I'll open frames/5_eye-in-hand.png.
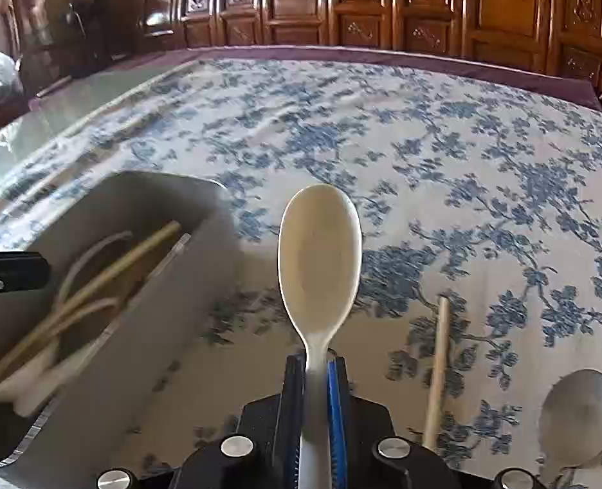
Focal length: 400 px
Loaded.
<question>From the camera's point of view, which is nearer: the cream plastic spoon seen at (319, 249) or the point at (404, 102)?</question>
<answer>the cream plastic spoon seen at (319, 249)</answer>
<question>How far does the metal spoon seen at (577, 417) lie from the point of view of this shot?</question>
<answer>approx. 14.0 cm</answer>
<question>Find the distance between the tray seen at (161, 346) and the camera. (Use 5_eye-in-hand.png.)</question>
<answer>approx. 19.3 cm</answer>
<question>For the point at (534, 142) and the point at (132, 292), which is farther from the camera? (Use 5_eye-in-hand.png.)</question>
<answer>the point at (534, 142)</answer>
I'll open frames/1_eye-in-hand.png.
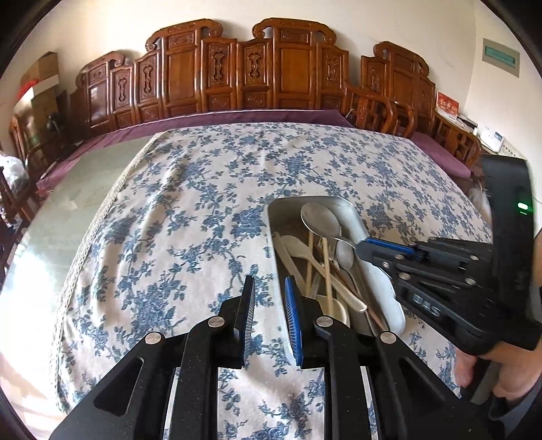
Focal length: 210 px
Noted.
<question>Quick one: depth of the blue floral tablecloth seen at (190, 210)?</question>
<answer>approx. 33.6 cm</answer>
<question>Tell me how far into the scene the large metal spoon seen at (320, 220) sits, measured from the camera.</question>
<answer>approx. 22.7 cm</answer>
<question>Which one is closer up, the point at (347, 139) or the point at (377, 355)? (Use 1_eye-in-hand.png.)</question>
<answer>the point at (377, 355)</answer>
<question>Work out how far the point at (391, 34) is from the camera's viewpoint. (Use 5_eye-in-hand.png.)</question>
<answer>approx. 111.9 cm</answer>
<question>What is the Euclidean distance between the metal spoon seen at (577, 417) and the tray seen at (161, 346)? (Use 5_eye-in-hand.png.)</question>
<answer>approx. 21.2 cm</answer>
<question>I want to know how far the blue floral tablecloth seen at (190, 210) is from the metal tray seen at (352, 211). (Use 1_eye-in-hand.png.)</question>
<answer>approx. 25.9 cm</answer>
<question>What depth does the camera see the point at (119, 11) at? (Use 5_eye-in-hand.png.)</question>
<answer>approx. 160.9 cm</answer>
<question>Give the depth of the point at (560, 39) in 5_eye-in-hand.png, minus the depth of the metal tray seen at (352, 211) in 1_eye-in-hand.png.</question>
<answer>58.2 cm</answer>
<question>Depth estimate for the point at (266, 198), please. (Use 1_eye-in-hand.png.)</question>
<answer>approx. 36.2 cm</answer>
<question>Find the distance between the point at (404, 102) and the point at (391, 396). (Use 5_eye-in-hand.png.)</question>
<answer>approx. 38.7 cm</answer>
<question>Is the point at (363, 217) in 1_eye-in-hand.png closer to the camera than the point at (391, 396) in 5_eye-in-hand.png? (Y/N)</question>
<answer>N</answer>
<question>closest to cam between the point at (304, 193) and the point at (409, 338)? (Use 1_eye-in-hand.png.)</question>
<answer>the point at (409, 338)</answer>
